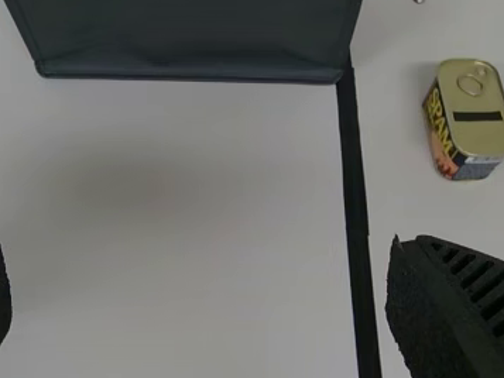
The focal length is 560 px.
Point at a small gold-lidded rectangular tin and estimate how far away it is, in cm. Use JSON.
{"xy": [468, 113], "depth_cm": 46.6}
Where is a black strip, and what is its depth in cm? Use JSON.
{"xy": [348, 119], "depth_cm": 51.4}
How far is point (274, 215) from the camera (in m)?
0.47
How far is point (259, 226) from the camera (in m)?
0.47
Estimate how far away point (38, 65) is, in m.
0.52
